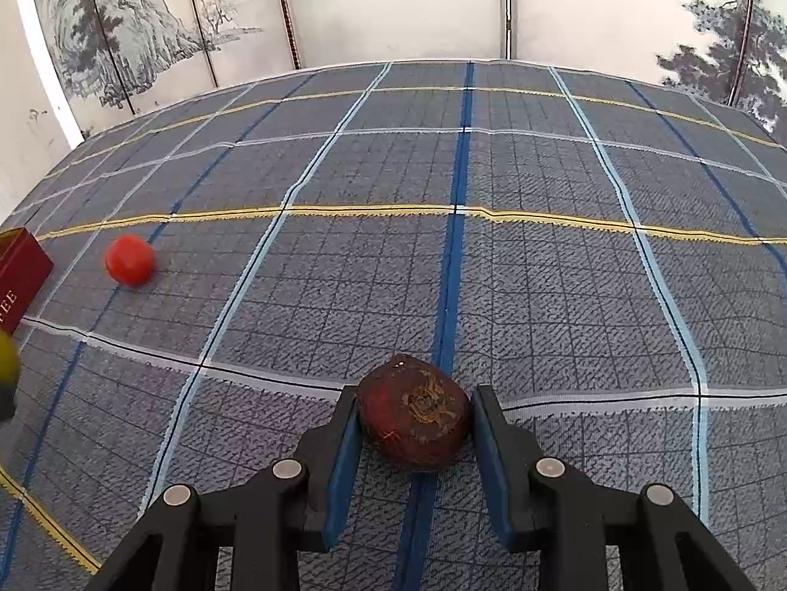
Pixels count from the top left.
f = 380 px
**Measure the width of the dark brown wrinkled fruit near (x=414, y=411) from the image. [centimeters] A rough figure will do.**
around 4 centimeters

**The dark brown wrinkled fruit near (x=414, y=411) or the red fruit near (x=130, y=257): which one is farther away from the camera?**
the red fruit

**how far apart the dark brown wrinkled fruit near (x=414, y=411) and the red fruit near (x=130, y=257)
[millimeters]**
around 191 millimeters

